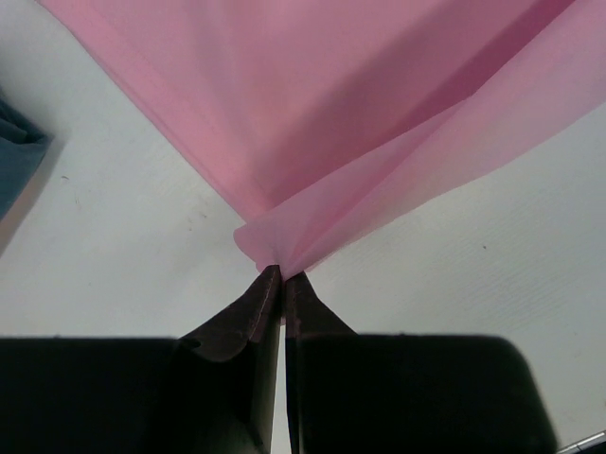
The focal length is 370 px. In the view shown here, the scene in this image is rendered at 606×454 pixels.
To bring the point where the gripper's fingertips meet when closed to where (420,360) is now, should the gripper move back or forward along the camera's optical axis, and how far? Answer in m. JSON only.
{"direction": "back", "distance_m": 0.116}

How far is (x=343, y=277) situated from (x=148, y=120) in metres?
0.145

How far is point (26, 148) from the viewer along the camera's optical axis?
18.5cm

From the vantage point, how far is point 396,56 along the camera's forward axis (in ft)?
0.593

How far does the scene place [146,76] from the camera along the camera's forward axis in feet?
0.618

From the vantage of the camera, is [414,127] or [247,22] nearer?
[247,22]

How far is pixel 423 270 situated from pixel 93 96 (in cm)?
21.2

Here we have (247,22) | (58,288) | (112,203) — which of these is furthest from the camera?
(58,288)

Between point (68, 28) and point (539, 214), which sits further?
point (539, 214)

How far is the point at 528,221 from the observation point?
0.690 feet

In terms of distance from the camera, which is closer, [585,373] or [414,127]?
[414,127]

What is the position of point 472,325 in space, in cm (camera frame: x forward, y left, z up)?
(24.3, -11.4, -6.1)

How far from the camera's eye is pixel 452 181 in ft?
0.669

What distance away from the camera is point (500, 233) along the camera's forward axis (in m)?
0.215

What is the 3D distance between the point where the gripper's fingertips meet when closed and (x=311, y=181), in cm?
7.6

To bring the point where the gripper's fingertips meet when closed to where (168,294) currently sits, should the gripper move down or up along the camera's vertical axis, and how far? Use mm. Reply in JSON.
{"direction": "down", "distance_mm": 24}

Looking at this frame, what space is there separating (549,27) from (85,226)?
273 millimetres

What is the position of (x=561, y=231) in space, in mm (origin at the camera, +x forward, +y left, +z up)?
(212, -151, 1)

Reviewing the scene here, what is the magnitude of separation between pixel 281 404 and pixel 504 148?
0.229 m

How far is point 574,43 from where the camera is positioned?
0.567 feet

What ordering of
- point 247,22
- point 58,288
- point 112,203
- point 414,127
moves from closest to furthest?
1. point 247,22
2. point 414,127
3. point 112,203
4. point 58,288

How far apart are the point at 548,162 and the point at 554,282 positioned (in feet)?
0.257

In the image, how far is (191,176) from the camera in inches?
8.30

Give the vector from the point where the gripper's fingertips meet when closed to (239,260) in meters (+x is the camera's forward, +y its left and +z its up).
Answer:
(0.082, 0.032, 0.000)

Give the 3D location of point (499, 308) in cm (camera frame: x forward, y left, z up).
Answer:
(23.6, -12.8, -4.9)

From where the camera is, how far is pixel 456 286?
23.1 centimetres

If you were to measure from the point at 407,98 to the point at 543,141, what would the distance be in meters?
0.075
